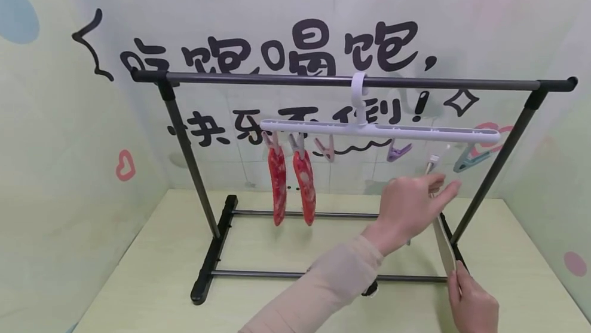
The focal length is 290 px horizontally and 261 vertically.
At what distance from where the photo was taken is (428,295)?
60.6 centimetres

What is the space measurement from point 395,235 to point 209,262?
47.2cm

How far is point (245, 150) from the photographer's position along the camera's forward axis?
75.8 centimetres

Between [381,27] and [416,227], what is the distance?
1.282ft

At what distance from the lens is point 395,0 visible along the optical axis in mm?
479

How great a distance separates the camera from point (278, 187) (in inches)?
23.63

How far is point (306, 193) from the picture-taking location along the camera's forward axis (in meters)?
0.57

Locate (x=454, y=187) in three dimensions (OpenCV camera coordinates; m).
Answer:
(0.222, 0.032, 0.391)

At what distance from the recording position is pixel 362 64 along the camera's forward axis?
55.2 centimetres

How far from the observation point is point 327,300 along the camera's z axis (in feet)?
1.19

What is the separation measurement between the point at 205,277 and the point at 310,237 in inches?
10.26

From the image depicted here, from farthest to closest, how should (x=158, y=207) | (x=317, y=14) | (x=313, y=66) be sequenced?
(x=158, y=207) > (x=313, y=66) > (x=317, y=14)

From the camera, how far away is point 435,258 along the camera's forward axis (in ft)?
2.21

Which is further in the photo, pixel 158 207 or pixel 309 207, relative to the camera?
pixel 158 207

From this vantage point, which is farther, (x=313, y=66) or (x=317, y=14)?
(x=313, y=66)

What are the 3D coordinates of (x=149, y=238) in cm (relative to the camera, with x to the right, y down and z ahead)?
(-36.7, 20.0, 76.1)

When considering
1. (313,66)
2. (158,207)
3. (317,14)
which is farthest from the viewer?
(158,207)

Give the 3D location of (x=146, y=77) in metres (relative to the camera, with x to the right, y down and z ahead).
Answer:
(-0.209, -0.139, 0.405)

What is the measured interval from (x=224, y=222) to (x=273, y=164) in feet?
1.00

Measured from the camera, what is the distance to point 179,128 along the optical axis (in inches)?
18.88

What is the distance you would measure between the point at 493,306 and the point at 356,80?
45.6 centimetres

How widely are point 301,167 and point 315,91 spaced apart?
0.20 meters
